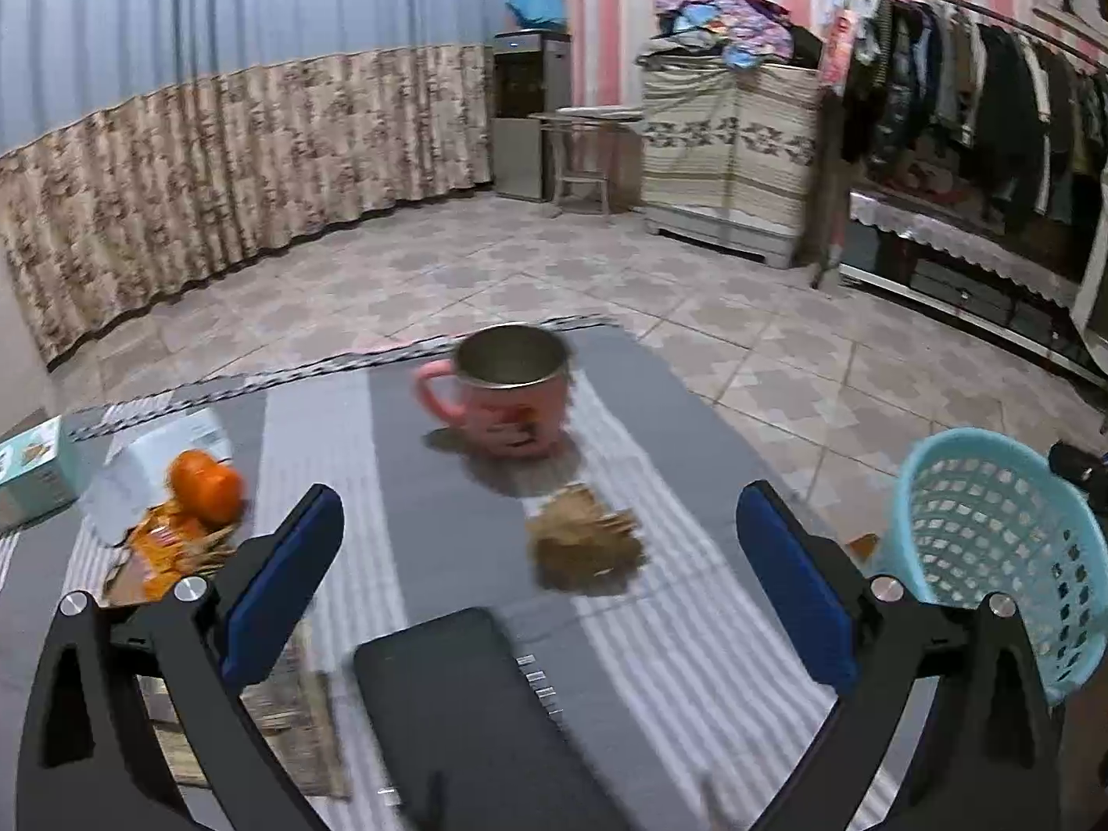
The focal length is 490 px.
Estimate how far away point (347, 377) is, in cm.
39.4
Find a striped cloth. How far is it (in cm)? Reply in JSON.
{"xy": [683, 687], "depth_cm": 17.9}
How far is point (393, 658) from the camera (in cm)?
18.2
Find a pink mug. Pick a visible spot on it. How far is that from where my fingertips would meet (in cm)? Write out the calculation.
Where the fingertips would meet: at (535, 480), depth ≈ 13.1 cm
Pink mug: at (504, 397), depth ≈ 27.7 cm
Ahead = object depth − fingertip depth = 27.7 − 13.1 = 14.6 cm
Right of the fingertips ≈ -1.8 cm
Down from the fingertips ≈ -1.0 cm
Distance = √(ahead² + right² + down²) = √(14.6² + (-1.8)² + (-1.0)²) = 14.7 cm
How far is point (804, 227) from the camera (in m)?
1.800
